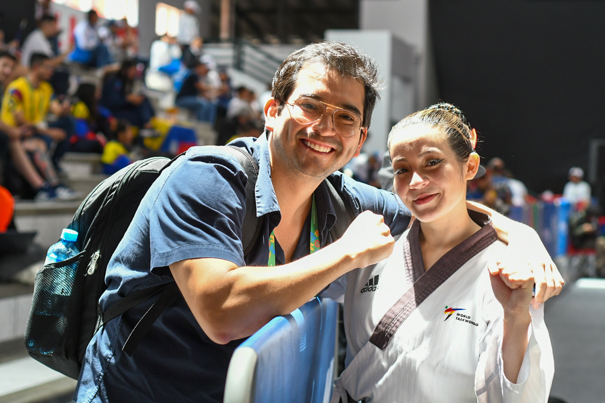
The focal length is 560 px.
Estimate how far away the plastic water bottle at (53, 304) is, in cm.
148.6
